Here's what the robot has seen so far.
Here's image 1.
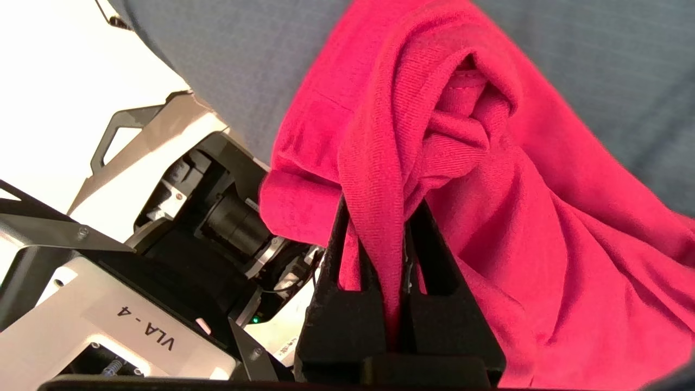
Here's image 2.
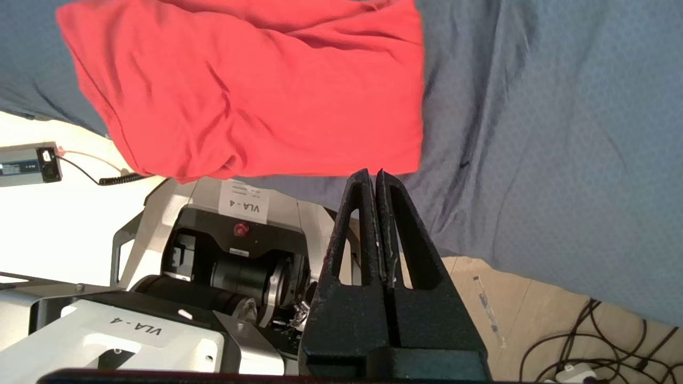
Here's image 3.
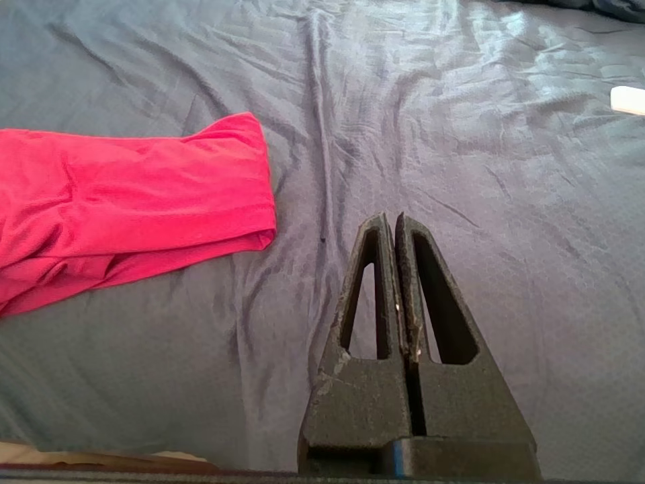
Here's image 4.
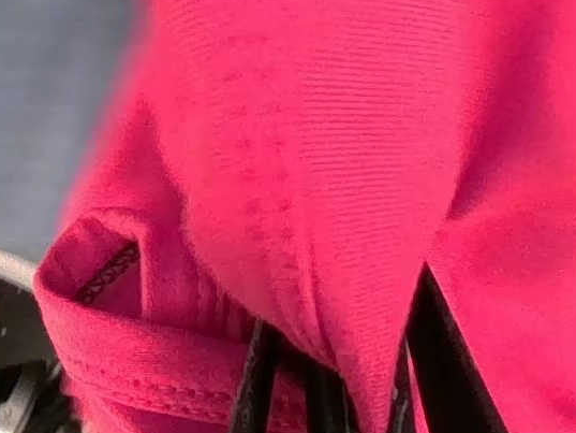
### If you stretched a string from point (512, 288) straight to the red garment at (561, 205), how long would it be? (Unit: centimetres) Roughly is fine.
2 cm.

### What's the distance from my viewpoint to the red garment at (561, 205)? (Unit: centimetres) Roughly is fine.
15 cm.

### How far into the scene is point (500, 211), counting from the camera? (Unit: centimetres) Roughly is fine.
15 cm.

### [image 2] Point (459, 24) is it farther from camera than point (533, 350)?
No.

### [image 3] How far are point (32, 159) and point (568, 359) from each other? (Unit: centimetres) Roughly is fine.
42 cm.

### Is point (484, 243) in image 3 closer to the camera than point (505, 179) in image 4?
No.

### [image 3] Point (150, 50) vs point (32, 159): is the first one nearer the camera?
No.

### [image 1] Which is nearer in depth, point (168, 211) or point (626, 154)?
Point (626, 154).

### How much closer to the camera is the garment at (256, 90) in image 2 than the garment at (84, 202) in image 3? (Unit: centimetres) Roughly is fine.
4 cm.

